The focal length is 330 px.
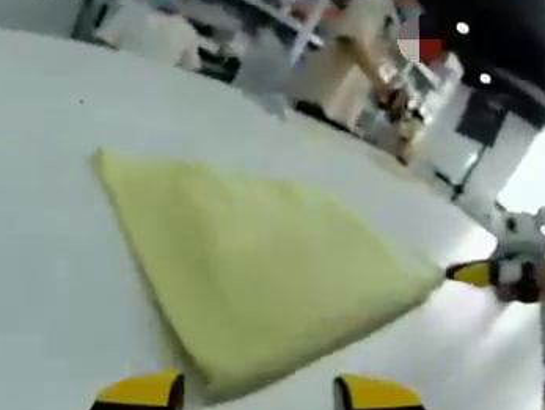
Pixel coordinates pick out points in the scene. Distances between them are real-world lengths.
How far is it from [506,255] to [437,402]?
0.936 feet

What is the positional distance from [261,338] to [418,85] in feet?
15.353

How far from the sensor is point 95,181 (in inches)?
9.27

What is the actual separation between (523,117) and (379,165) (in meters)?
4.848

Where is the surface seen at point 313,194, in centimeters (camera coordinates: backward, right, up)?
(-45.6, 5.6, 1.5)

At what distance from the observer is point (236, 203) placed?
1.034 feet

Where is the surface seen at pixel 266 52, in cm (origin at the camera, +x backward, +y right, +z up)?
(-269.3, -4.0, 132.1)

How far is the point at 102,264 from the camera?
0.560 feet

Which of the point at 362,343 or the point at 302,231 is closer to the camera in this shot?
the point at 362,343

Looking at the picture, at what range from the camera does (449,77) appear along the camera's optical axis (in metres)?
4.332

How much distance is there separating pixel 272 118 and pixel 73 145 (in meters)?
0.665

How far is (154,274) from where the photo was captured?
18.2 cm

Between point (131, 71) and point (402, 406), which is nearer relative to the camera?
point (402, 406)

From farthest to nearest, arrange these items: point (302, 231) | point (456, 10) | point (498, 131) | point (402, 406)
point (456, 10) > point (498, 131) > point (302, 231) > point (402, 406)

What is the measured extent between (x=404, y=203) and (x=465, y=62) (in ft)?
16.200

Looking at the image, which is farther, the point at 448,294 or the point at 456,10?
the point at 456,10

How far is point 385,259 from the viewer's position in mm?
386

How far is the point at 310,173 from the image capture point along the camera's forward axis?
1.843 feet

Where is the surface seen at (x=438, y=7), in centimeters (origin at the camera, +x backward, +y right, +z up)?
(-332.8, 212.8, 254.0)

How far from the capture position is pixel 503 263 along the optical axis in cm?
34.9

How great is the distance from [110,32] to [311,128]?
44.49 inches

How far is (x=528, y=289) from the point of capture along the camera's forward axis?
35.9 centimetres

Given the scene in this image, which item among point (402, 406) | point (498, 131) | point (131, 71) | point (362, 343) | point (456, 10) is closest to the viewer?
point (402, 406)
